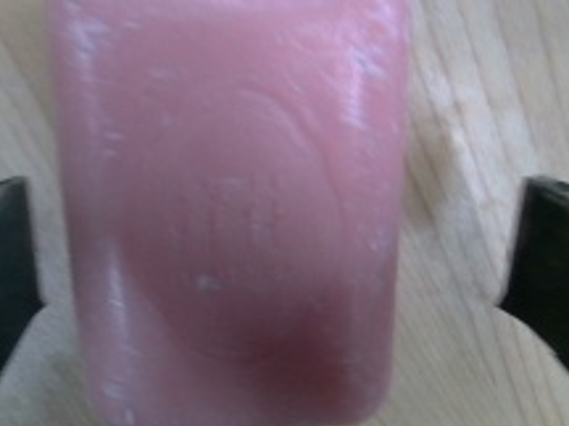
Query: What depth does the camera see the pink soap bar near <233, 190> at?
Result: 2.7 in
Query: Please tell me whether the spot at <6, 9> or the spot at <509, 377> is farther from the camera.
Result: The spot at <509, 377>
Query: Give me the depth of the spot at <111, 174>.
Result: 2.9 in
Query: Please report the distance between the lens and the spot at <117, 122>.
Result: 2.8 in
Query: Please identify which of the spot at <206, 180> and the spot at <40, 153> is nearest the camera.
Result: The spot at <206, 180>
Query: How far is the spot at <530, 314> from me, looking through this camera?
Result: 3.5 in
